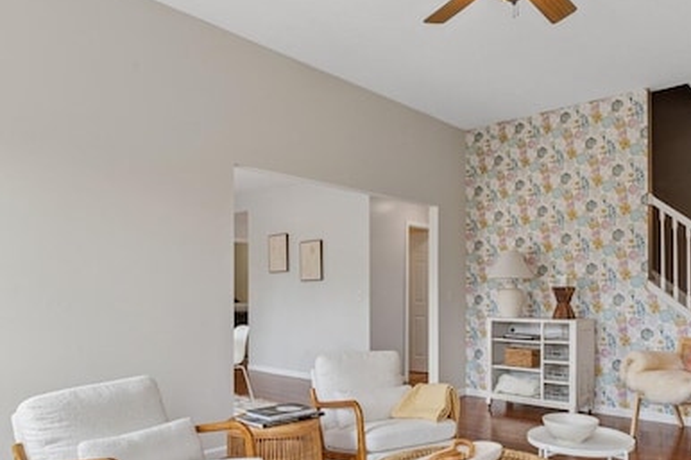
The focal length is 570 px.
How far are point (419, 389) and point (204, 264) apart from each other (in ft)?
5.45

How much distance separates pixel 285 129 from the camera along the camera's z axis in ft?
14.8

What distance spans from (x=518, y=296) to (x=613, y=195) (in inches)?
51.0

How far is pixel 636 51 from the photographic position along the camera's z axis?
161 inches

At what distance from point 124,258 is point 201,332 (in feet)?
2.23

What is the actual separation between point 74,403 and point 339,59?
10.1 ft

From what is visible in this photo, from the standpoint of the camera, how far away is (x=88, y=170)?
354cm

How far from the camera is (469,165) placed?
6.26 metres

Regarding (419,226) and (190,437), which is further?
(419,226)

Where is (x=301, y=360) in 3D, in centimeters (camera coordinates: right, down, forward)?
(-55, 173, 757)

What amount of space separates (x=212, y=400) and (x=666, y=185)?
16.3ft

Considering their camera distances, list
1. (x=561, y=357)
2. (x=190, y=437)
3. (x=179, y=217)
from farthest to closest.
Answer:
(x=561, y=357)
(x=179, y=217)
(x=190, y=437)

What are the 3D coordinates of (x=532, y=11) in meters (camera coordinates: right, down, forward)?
(1.20, -1.38, 3.63)

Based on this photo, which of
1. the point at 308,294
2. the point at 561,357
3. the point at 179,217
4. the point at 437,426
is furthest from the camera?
the point at 308,294

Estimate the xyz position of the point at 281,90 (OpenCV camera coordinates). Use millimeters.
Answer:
(-446, -1029, 4521)

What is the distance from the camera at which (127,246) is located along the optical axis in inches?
144

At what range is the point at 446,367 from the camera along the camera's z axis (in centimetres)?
581

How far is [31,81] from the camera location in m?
3.39

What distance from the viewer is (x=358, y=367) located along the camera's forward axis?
355 centimetres

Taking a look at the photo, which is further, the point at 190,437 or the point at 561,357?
the point at 561,357

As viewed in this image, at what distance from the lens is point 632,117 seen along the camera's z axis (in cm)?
492

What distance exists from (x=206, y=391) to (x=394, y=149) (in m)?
2.76

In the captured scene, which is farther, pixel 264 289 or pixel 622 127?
pixel 264 289
